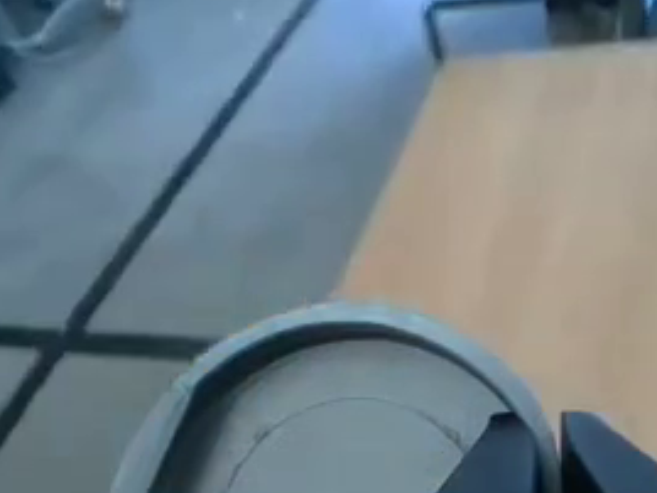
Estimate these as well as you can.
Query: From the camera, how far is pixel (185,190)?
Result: 238.8 centimeters or so.
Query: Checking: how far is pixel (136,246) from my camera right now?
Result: Depth: 225.3 centimeters.
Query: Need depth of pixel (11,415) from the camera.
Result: It's about 190.8 centimeters away.
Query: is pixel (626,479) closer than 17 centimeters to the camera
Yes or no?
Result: yes
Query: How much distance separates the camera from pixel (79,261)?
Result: Its depth is about 229.7 centimeters.
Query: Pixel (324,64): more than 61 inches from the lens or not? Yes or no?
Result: yes
